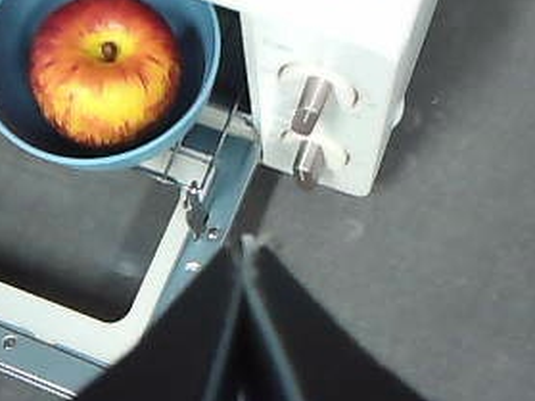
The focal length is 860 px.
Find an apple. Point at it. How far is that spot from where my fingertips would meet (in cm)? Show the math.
Where the fingertips would meet: pixel (246, 267), depth ≈ 13.4 cm
Apple: pixel (106, 54), depth ≈ 40.3 cm
Forward = object depth - fingertip depth = 40.3 - 13.4 = 26.9 cm
Right of the fingertips ≈ -6.6 cm
Down from the fingertips ≈ -4.7 cm
Straight-line distance = √(forward² + right² + down²) = √(26.9² + (-6.6)² + (-4.7)²) = 28.1 cm
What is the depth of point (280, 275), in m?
0.115
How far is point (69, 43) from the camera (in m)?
0.403
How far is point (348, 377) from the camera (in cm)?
8.9
